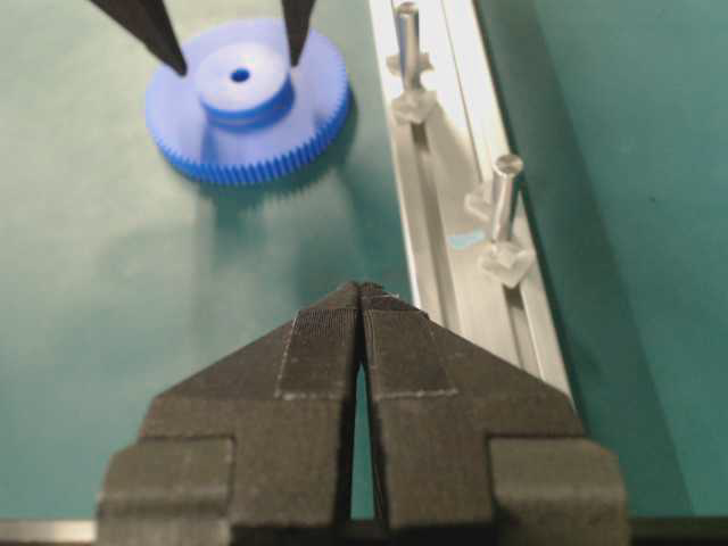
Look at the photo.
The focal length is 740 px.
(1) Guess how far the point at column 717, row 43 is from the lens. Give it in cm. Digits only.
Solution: 44.2
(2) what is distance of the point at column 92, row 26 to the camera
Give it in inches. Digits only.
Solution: 20.2
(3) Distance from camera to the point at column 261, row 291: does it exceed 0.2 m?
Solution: yes
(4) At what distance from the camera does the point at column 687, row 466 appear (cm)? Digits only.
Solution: 31.9
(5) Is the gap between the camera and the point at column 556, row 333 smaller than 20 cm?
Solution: no
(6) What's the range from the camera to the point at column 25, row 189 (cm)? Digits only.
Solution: 44.2
